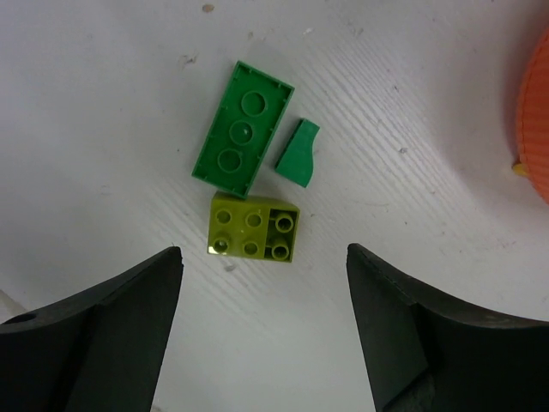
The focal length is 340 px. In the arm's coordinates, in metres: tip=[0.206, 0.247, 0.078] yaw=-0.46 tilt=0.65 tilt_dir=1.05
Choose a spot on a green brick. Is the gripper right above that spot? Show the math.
Green brick: pixel (256, 227)
Spot straight below the gripper: (263, 230)
Gap right in the picture ≈ -0.004 m
Gap up in the picture ≈ 0.001 m
Picture right, in the arm's axes = (cos(yaw), sin(yaw)) = (cos(-0.46), sin(-0.46)) = (0.896, -0.444)
Picture up, in the arm's axes = (-sin(yaw), cos(yaw)) = (0.444, 0.896)
Move = gap right × picture right + gap up × picture up = -0.004 × (0.896, -0.444) + 0.001 × (0.444, 0.896) = (-0.003, 0.003) m
New position = tip + move = (0.206, 0.247) + (-0.003, 0.003) = (0.203, 0.250) m
Length of the move = √((-0.003)² + 0.003²) = 0.004 m
Lined up (within 0.02 m)? 0.004 < 0.02, so yes
